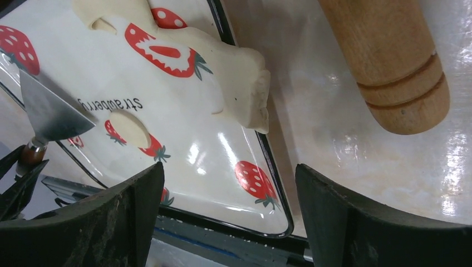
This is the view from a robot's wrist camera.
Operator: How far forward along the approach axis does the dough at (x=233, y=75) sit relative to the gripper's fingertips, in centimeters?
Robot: 2.1 centimeters
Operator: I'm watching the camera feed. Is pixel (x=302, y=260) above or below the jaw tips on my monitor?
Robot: below
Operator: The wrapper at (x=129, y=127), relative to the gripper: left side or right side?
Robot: left
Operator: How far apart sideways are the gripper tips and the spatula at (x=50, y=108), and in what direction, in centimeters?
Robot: 22.5 centimeters left
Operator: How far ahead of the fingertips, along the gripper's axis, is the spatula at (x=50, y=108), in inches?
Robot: 5.3 inches
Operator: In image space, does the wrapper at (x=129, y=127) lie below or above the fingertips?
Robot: above
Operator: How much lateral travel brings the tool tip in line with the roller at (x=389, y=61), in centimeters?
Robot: 5.8 centimeters right
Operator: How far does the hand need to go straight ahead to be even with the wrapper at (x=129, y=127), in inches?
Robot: 3.4 inches
